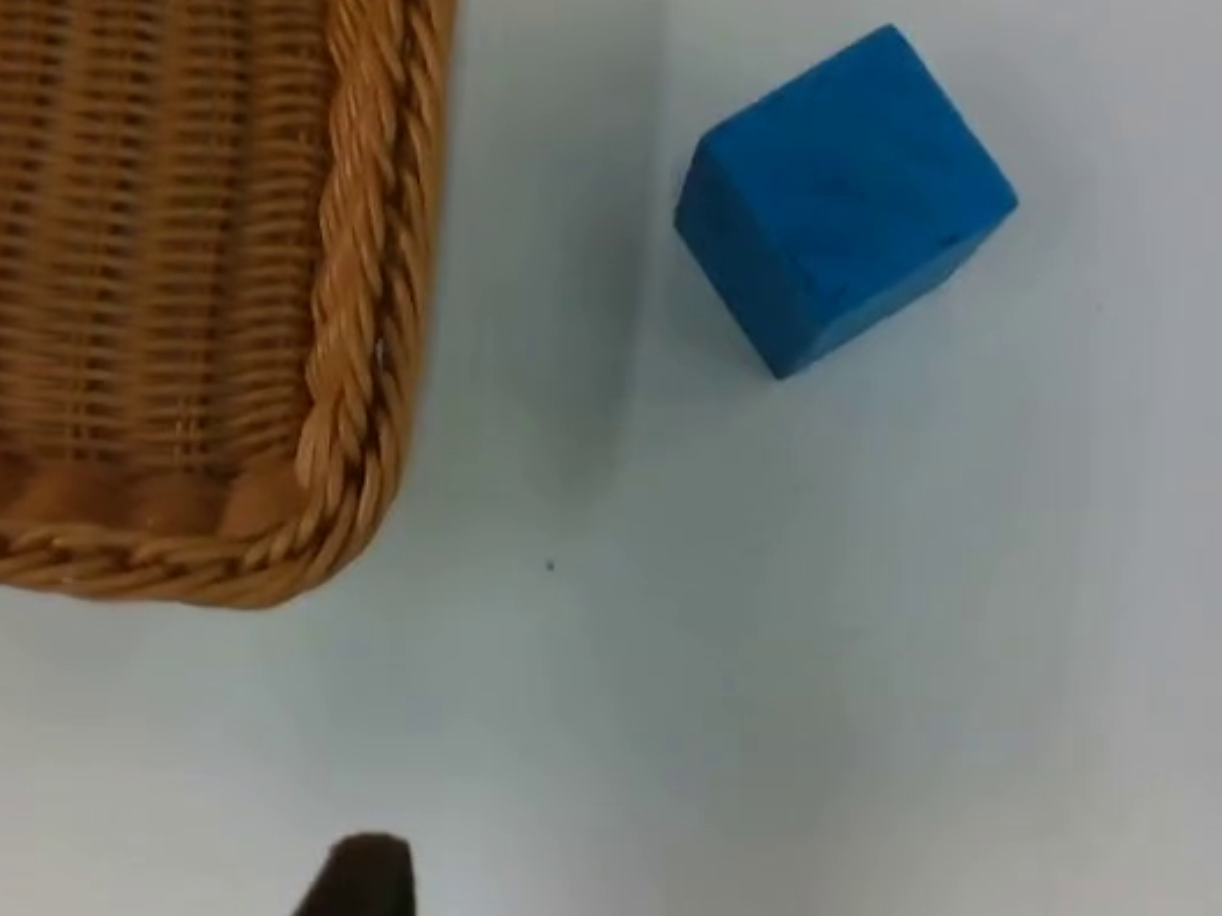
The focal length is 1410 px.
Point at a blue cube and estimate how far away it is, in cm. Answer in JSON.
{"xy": [845, 198], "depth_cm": 30.3}
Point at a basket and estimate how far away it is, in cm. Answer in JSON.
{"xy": [362, 372], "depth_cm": 28.3}
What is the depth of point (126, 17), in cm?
35.3
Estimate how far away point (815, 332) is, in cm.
30.8
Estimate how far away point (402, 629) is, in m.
0.340
